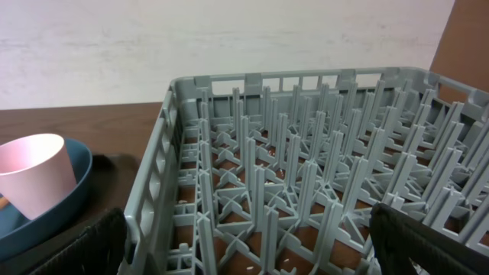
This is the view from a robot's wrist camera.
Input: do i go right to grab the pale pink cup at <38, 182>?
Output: No
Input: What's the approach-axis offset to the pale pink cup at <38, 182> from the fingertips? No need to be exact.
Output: Approx. 14 cm
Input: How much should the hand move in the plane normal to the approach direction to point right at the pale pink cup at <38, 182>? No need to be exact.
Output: Left: 21 cm, then down: 8 cm
